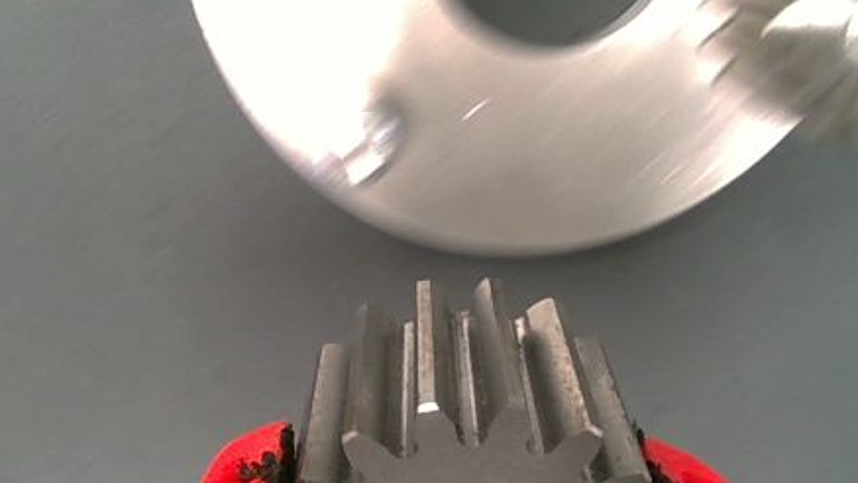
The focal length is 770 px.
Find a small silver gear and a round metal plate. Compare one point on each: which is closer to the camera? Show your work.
Small silver gear: at (474, 476), depth ≈ 8.0 cm
Round metal plate: at (468, 138), depth ≈ 16.2 cm
Compare the depths: 8.0 < 16.2
Closer to the camera: small silver gear
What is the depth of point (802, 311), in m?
0.19
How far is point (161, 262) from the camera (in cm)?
17.7
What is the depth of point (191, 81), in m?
0.16
